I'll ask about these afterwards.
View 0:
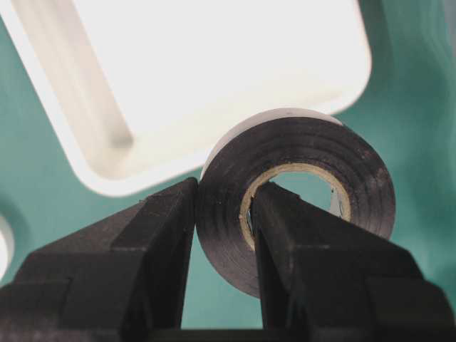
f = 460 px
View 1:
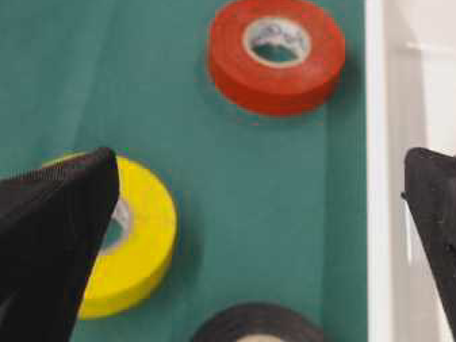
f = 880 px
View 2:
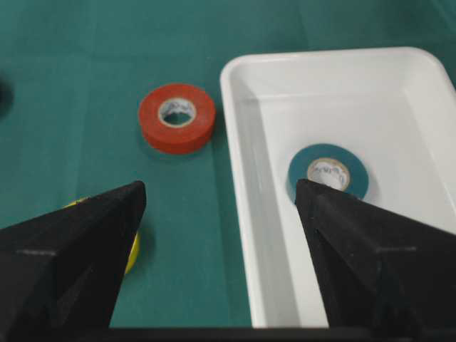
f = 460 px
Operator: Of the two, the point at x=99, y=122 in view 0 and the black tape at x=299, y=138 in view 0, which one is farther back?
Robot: The point at x=99, y=122 in view 0, I'd say.
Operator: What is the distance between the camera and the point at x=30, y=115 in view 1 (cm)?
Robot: Its depth is about 43.2 centimetres.
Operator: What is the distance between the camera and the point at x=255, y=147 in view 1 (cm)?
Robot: Looks like 43.5 centimetres.
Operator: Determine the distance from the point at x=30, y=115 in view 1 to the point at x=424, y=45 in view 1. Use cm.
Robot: Estimated: 21.6 centimetres.
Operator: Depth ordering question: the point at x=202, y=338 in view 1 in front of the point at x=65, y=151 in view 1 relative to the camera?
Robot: yep
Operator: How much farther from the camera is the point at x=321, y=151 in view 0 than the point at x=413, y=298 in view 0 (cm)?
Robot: 7.1 centimetres more distance.
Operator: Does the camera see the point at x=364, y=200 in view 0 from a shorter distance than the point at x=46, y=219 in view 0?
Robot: yep
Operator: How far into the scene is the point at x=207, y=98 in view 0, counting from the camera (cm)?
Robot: Approximately 36.6 centimetres.
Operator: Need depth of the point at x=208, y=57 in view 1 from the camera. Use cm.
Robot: Maybe 45.2 centimetres.
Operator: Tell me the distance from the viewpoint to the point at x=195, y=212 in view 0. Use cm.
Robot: Its depth is about 15.3 centimetres.
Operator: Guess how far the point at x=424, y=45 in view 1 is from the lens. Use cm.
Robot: Somewhere near 48.2 centimetres.
